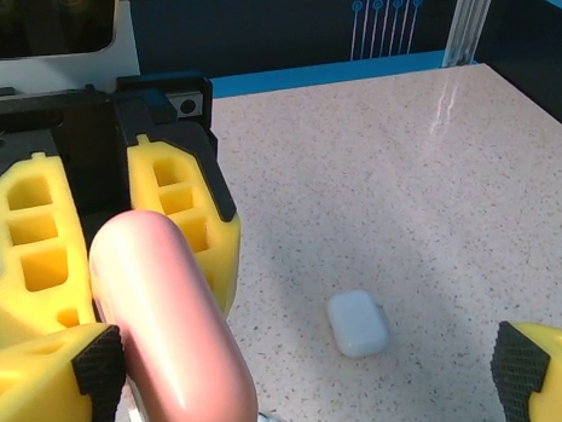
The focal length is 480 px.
Input: Width of the closed white case at pixel (357, 323) greater than 2 centimetres? True or false?
Output: true
Input: Out of the salmon-pink pebble-shaped charging case at pixel (169, 341) and the closed white case at pixel (357, 323), which is closer in?
Output: The nearer one is the salmon-pink pebble-shaped charging case.
